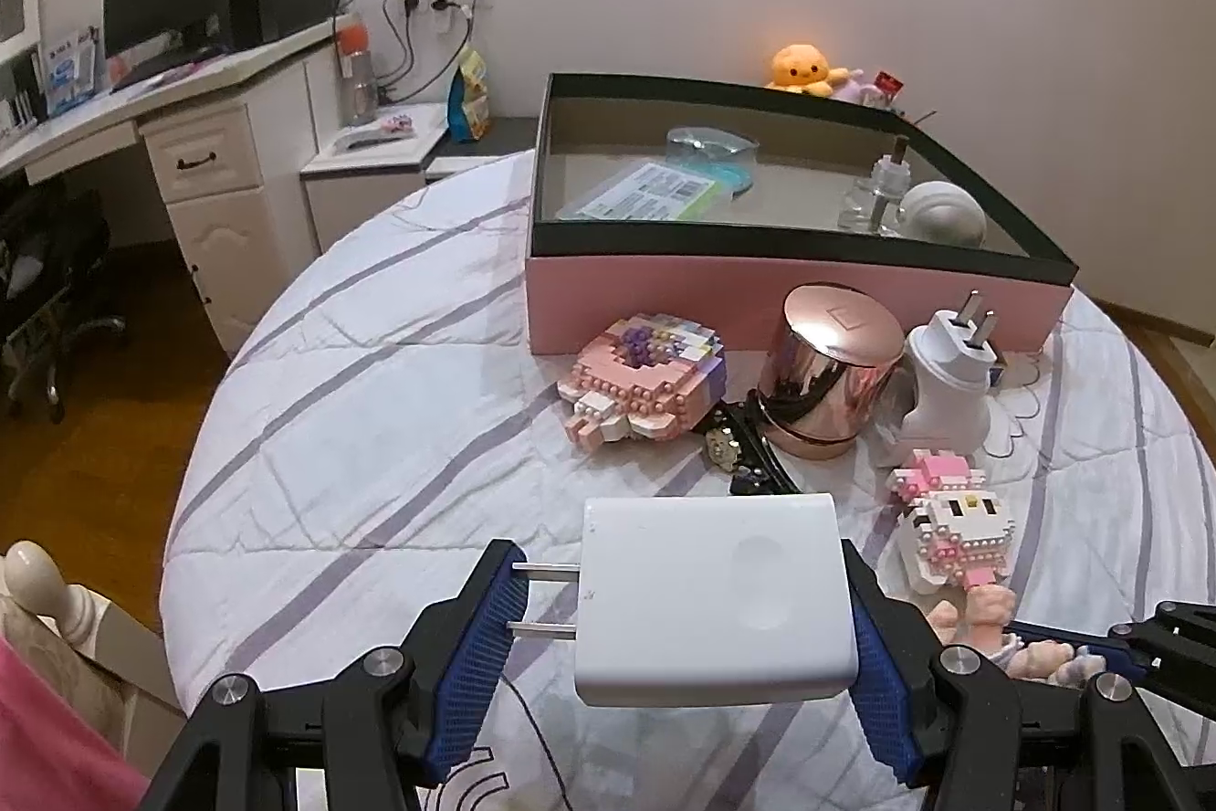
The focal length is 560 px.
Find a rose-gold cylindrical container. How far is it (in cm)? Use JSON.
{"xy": [833, 357], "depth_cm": 17.7}
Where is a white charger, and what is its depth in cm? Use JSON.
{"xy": [702, 600], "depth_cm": 9.3}
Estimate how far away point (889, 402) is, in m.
0.201
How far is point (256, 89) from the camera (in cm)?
71.8
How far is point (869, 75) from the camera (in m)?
1.247
